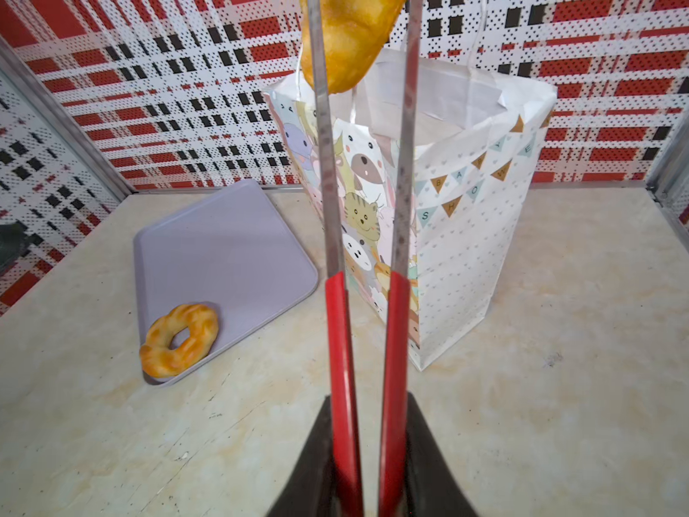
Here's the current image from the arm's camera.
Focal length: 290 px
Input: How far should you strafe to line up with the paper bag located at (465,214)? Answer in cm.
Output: It's 7.4 cm right.
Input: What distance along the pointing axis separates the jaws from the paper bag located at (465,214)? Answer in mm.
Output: Close to 143 mm.
